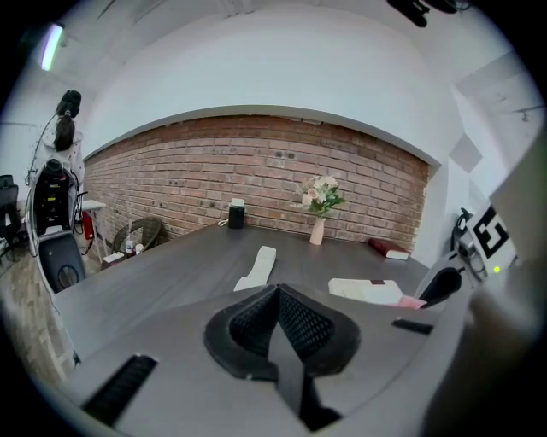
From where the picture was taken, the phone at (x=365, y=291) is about 188 millimetres away.
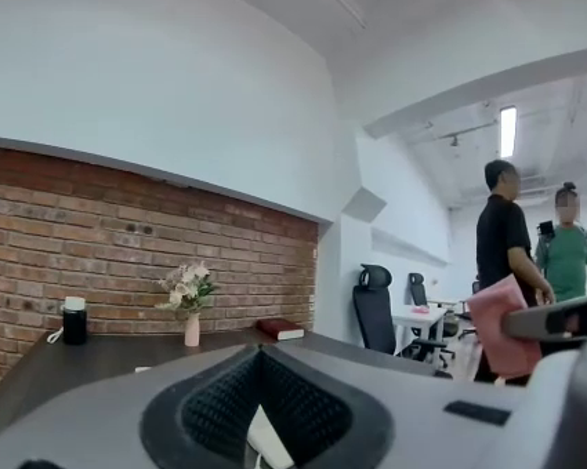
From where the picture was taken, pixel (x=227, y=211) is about 1010 millimetres away.
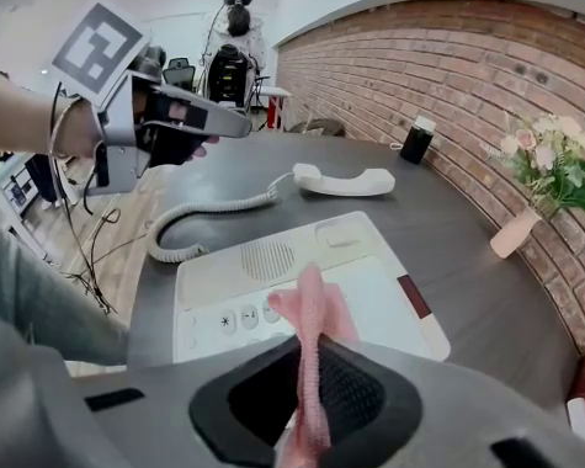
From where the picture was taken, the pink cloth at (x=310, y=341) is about 96 millimetres away.
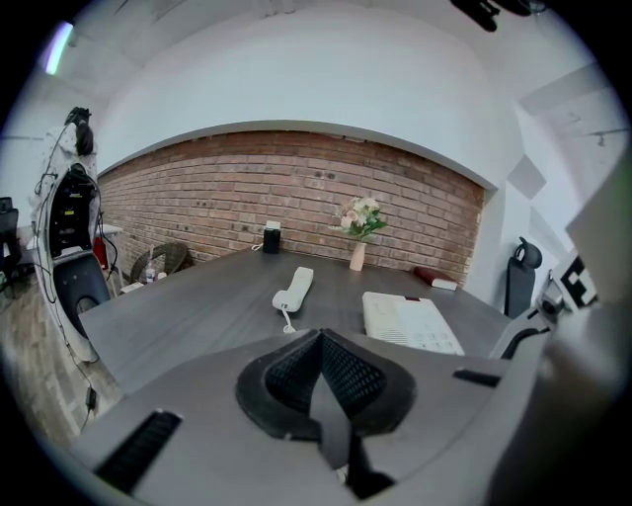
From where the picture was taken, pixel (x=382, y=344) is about 76 millimetres away.
